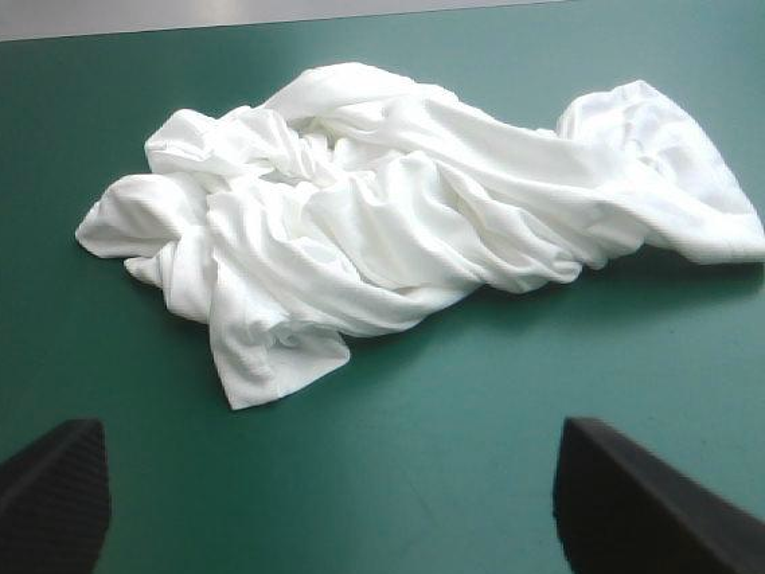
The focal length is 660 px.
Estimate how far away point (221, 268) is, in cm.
30.7
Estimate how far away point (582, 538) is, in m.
0.109
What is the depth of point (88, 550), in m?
0.111
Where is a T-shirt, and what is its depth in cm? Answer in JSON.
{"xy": [416, 217], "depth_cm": 33.2}
